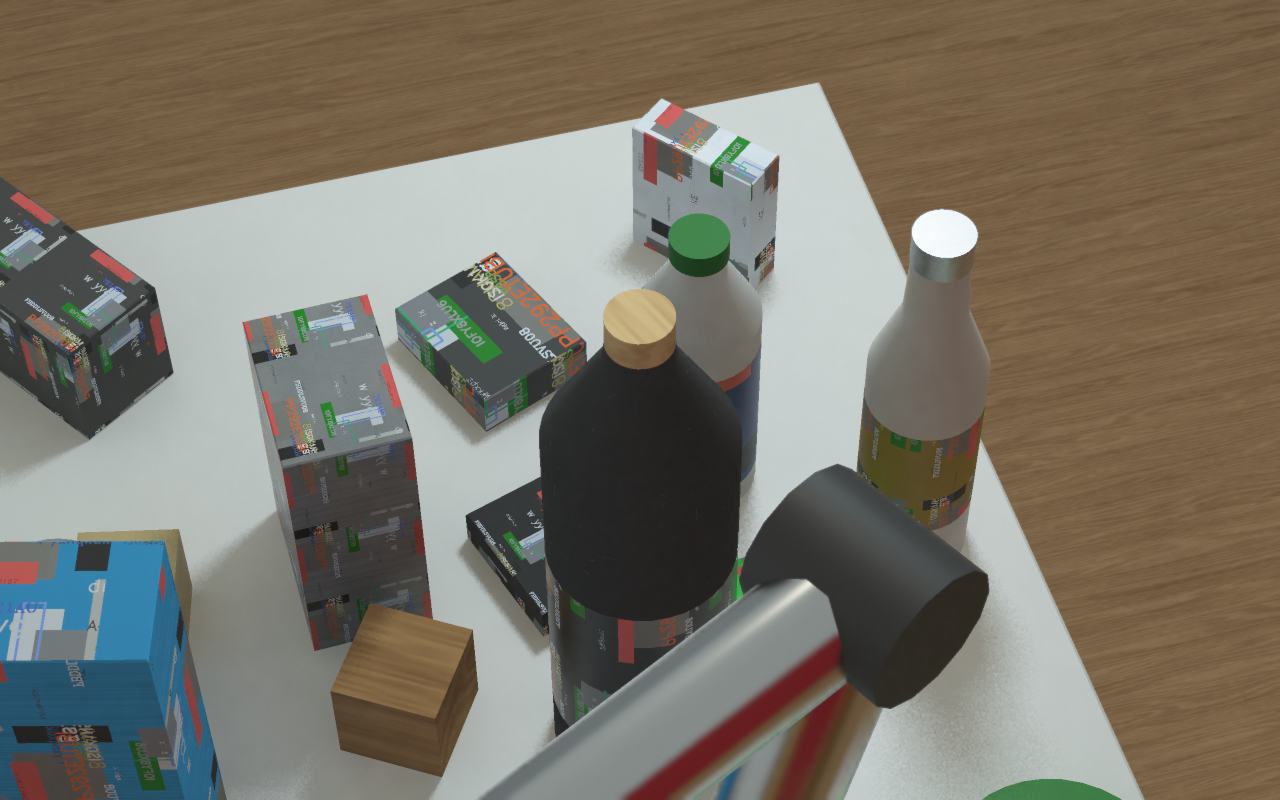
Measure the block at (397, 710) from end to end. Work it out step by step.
Actual span ≈ 7.5 cm
Endpoints: (384, 761), (423, 617)
Span in the image = √((423 - 384)² + (761 - 617)²) = 149 px
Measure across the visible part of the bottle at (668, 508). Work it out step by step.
Actual span ≈ 8.5 cm
Endpoints: (543, 515), (739, 505)
Span in the image = √((739 - 543)² + (515 - 505)²) = 196 px
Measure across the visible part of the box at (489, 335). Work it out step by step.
Actual span ≈ 7.4 cm
Endpoints: (440, 383), (536, 292)
Span in the image = √((536 - 440)² + (383 - 292)²) = 132 px
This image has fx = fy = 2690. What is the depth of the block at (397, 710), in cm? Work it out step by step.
Depth = focal length · actual span / span in the image = 2690 · 7.5 / 149 = 135.4 cm
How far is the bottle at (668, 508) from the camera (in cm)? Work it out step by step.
Depth = focal length · actual span / span in the image = 2690 · 8.5 / 196 = 116.7 cm
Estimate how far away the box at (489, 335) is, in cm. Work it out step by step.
Depth = focal length · actual span / span in the image = 2690 · 7.4 / 132 = 150.8 cm
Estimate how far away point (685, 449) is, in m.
1.128
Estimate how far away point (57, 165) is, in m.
2.739
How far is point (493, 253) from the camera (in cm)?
150.6
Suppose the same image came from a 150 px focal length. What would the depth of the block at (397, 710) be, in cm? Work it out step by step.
Depth = focal length · actual span / span in the image = 150 · 7.5 / 149 = 7.6 cm
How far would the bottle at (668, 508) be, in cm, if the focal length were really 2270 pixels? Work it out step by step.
Depth = focal length · actual span / span in the image = 2270 · 8.5 / 196 = 98.4 cm
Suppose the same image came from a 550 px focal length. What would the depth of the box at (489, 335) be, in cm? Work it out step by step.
Depth = focal length · actual span / span in the image = 550 · 7.4 / 132 = 30.8 cm
